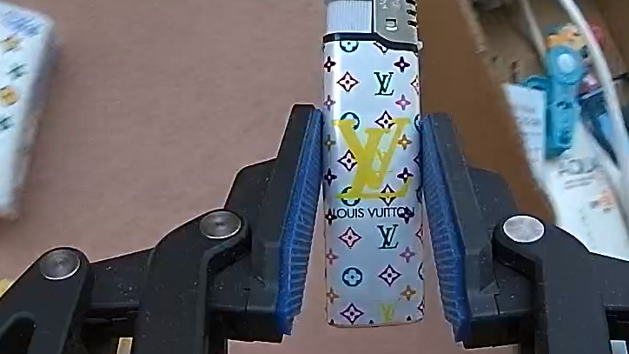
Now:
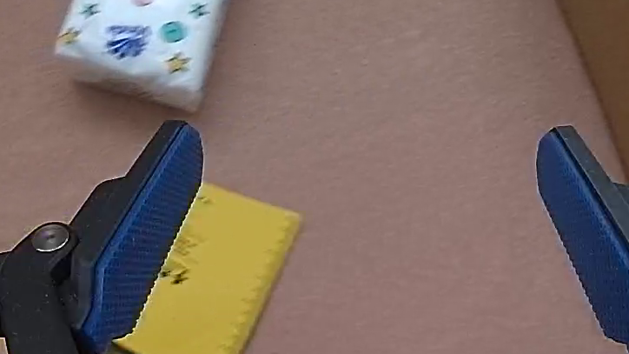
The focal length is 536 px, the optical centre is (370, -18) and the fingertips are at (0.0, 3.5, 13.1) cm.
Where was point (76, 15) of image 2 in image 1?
out of view
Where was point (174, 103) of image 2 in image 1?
out of view
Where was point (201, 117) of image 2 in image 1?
[22, 225]
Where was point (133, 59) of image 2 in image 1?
out of view
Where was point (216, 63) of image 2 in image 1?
[32, 171]
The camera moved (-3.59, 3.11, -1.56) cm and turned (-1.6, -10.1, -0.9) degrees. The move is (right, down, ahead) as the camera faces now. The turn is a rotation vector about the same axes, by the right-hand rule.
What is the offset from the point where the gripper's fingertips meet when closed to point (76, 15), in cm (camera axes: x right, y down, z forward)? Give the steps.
In image 1: out of view, so can't triangulate
Depth ≈ 16.7 cm
Right of the camera ≈ -10.3 cm
Down from the camera ≈ 1.1 cm
From the fingertips = (right, down, depth) − fingertips = (-10.3, 1.1, 16.7) − (0.0, 3.5, 13.1) = (-10.3, -2.4, 3.6) cm
Between the fingers? no
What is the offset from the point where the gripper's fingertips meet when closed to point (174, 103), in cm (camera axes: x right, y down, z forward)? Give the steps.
In image 1: out of view, so can't triangulate
Depth ≈ 17.7 cm
Right of the camera ≈ -6.9 cm
Down from the camera ≈ 4.3 cm
From the fingertips = (right, down, depth) − fingertips = (-6.9, 4.3, 17.7) − (0.0, 3.5, 13.1) = (-6.9, 0.8, 4.6) cm
Between the fingers? no
